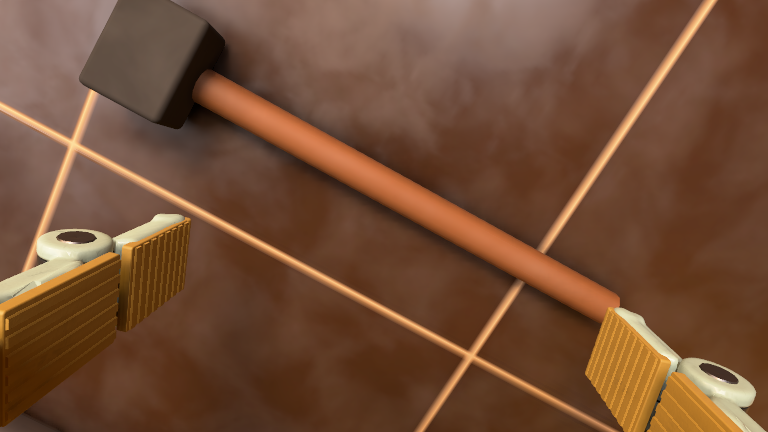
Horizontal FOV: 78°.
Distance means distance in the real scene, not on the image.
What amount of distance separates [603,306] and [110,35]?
267 mm

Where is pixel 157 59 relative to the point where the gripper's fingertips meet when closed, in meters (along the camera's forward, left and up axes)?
(0.008, 0.104, 0.104)

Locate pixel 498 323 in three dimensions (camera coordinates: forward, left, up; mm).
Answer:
(269, -65, -61)

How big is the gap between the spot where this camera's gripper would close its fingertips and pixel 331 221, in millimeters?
73

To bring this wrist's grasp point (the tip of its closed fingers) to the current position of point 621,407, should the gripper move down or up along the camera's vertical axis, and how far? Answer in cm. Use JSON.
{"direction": "down", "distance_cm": 3.6}

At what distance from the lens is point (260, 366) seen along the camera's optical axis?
0.930 ft

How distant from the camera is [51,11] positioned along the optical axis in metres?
0.241

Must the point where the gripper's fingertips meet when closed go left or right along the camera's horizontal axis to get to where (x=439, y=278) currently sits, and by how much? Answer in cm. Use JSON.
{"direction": "right", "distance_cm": 2.8}

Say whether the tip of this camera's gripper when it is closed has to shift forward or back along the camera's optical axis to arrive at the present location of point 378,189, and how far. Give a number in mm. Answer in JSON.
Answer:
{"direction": "forward", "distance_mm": 34}

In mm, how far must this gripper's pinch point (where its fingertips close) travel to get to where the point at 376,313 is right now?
72

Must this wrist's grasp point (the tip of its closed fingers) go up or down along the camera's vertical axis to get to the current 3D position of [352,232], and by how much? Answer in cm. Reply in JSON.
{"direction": "up", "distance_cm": 2.5}

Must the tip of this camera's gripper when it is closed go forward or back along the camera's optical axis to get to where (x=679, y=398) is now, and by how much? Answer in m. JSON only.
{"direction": "back", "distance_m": 0.057}

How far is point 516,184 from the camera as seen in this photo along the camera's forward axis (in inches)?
9.82

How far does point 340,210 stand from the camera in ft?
0.846

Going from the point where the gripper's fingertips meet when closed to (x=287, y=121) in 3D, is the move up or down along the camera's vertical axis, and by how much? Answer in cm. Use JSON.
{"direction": "up", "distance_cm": 8.0}

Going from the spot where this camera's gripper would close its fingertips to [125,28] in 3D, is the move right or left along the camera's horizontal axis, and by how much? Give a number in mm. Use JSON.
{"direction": "left", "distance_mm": 117}

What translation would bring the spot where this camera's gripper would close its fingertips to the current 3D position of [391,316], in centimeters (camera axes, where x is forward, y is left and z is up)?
(6.9, -0.1, -2.3)

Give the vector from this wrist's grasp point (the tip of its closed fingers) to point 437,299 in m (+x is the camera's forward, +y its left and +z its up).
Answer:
(0.065, -0.027, -0.013)

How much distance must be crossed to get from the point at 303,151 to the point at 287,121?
0.054ft
